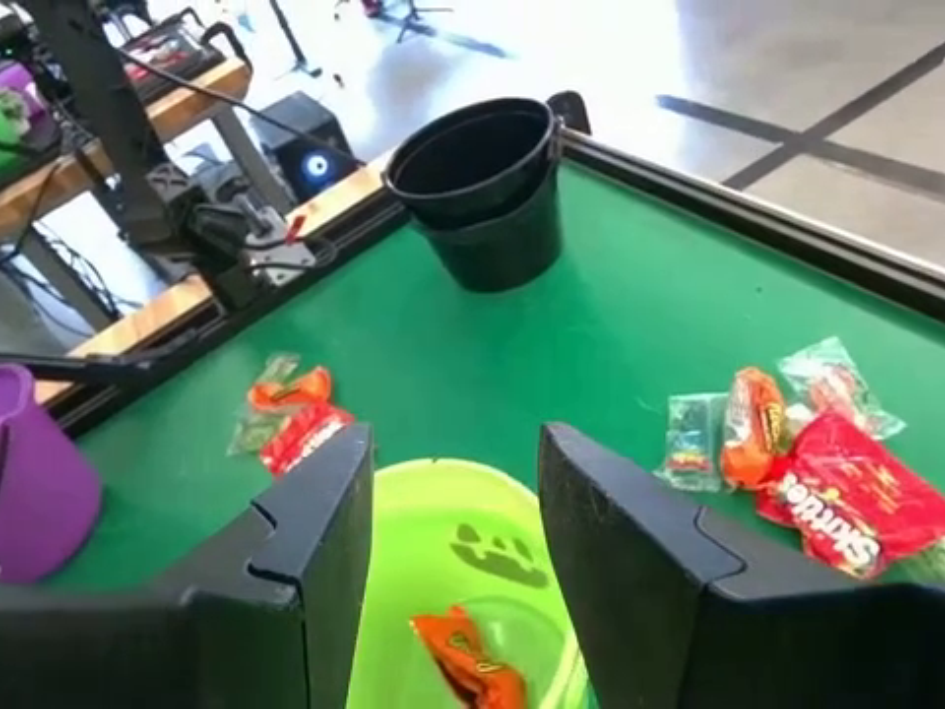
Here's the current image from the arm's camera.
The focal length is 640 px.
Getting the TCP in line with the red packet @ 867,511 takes 210 mm to the right and 124 mm down.
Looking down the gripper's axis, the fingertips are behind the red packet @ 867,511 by 166 mm.
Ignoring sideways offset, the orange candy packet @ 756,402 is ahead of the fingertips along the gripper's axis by 242 mm.
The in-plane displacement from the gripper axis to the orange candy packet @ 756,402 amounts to 190 mm to the right and 102 mm down.
